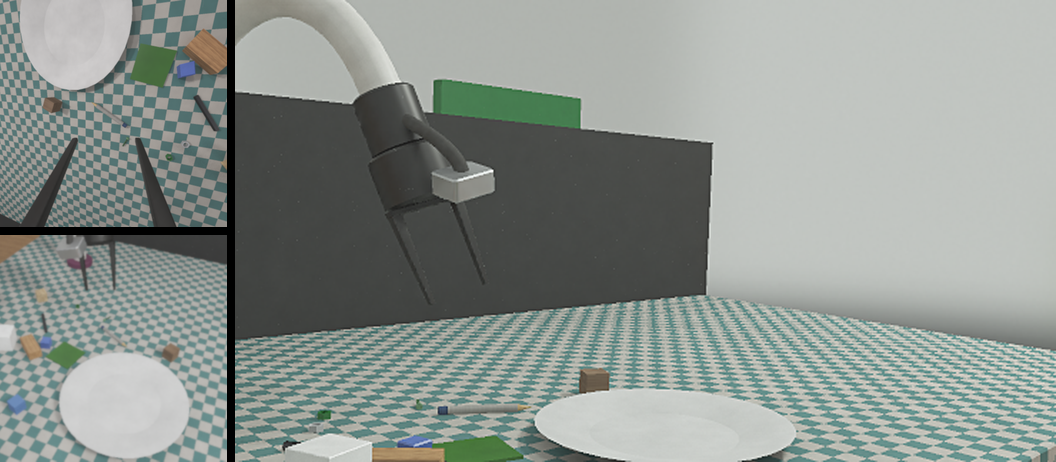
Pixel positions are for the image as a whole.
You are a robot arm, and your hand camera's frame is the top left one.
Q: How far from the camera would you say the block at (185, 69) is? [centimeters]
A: Along the camera's viewing axis, the block at (185, 69) is 18.1cm out.
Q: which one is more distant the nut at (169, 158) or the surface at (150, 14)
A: Of the nut at (169, 158) and the surface at (150, 14), the one farther from the camera is the nut at (169, 158).
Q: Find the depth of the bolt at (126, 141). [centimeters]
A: The camera sees the bolt at (126, 141) at a depth of 25.4cm.
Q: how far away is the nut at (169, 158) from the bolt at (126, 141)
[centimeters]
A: The vector from the bolt at (126, 141) to the nut at (169, 158) has a length of 10.1cm.
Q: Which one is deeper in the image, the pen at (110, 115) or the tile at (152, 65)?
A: Ranking the tile at (152, 65) and the pen at (110, 115) by depth, the farther comes out as the pen.
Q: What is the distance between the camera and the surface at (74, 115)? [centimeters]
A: Measured from the camera, the surface at (74, 115) is 28.4cm away.
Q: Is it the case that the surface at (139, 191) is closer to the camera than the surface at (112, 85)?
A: no
